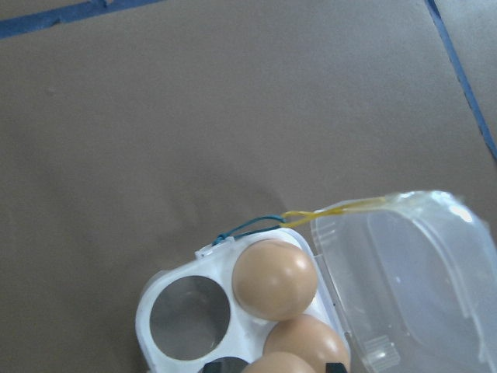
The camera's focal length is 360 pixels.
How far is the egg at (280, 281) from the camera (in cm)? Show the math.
Actual size: about 4.3 cm
Opposite edges: (233, 270), (315, 289)
Size in the image = sqrt((315 - 233)^2 + (289 - 270)^2) = 84 px
Depth = focal length * actual size / size in the image = 360 * 4.3 / 84 = 18.4 cm
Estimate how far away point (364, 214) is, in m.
0.213
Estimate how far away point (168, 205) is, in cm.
21.2
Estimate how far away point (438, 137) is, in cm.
28.8
